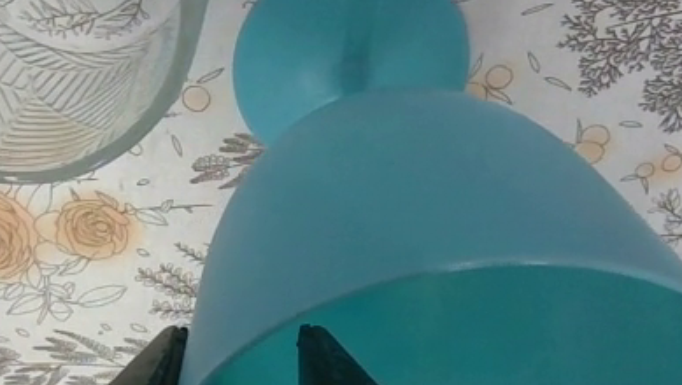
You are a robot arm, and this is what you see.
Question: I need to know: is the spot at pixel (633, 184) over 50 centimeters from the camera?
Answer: nope

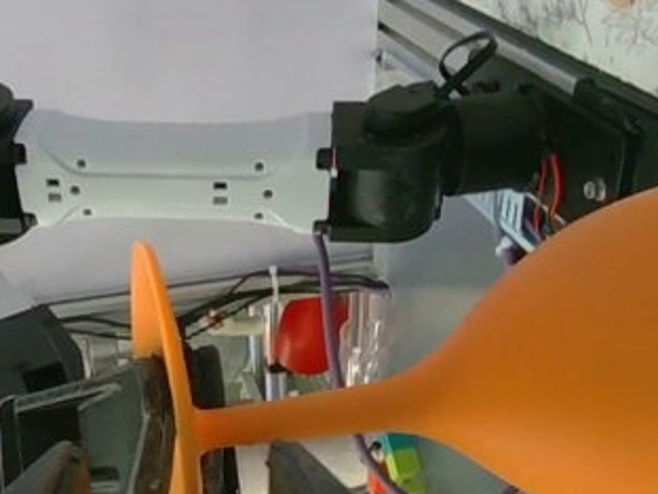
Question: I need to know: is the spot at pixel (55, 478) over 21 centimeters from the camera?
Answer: nope

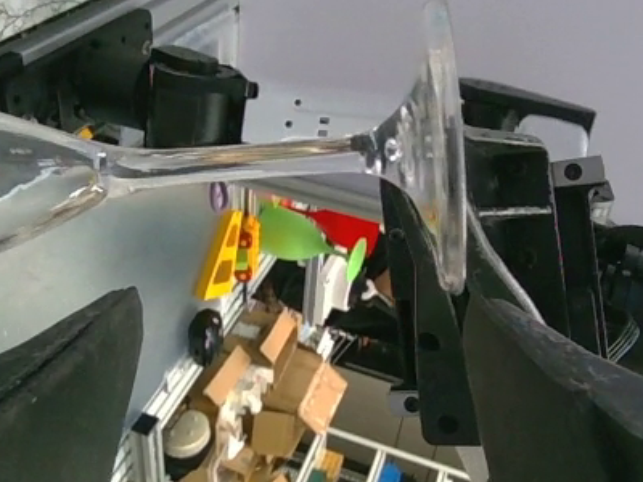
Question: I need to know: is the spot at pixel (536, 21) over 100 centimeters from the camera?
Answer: nope

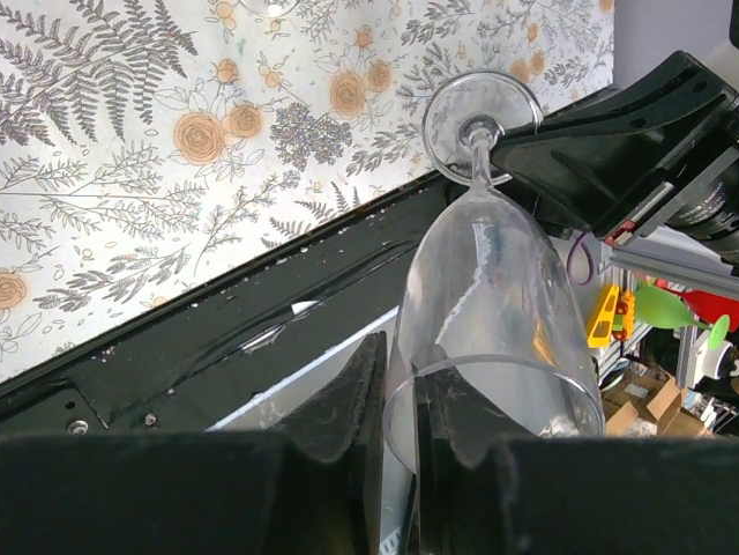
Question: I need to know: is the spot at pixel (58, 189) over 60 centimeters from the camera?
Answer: nope

